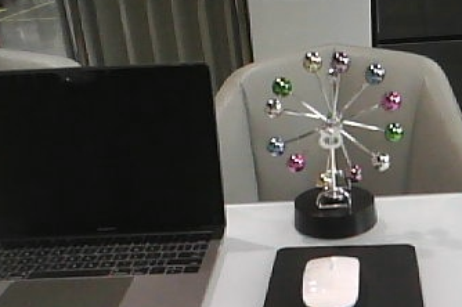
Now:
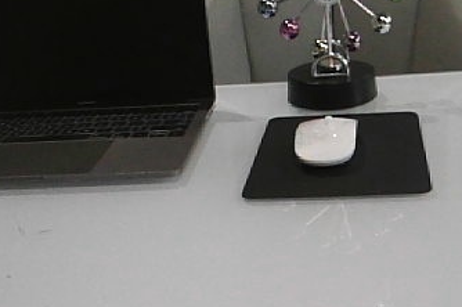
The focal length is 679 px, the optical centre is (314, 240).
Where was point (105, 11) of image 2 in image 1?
[125, 149]
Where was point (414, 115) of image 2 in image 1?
[412, 249]
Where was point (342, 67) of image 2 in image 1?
[344, 198]
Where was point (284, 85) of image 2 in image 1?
[290, 206]
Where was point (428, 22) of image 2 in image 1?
[423, 139]
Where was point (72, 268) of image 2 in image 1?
out of view
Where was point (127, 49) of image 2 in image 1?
[145, 181]
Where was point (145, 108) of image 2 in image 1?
[161, 236]
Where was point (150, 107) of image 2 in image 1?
[165, 235]
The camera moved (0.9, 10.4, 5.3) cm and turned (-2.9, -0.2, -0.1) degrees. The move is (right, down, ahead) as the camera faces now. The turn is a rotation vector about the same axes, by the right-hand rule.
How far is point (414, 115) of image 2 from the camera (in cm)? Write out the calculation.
Same point in image 1: (412, 249)
Lens distortion: small
Corrected for the turn = (412, 249) rotated by (2.9, 0.2, 0.1) degrees = (414, 215)
Shift in y = 215 − 115 = 100 px
Pixels from centre = 215 − 240 = -25 px
Depth = (focal length × move down − pixels from centre × move ahead) ÷ shift = (679 × 10.4 − (-25) × 5.3) ÷ 100 = (7061.6 − (-132.5)) ÷ 100 = 7194.1 ÷ 100 = 71.9 cm
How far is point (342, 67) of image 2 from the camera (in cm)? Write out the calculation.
Same point in image 1: (344, 198)
Lens distortion: small
Corrected for the turn = (344, 198) rotated by (2.9, 0.2, 0.1) degrees = (347, 163)
Shift in y = 163 − 67 = 96 px
Pixels from centre = 163 − 240 = -77 px
Depth = (focal length × move down − pixels from centre × move ahead) ÷ shift = (679 × 10.4 − (-77) × 5.3) ÷ 96 = (7061.6 − (-408.1)) ÷ 96 = 7469.7 ÷ 96 = 77.8 cm
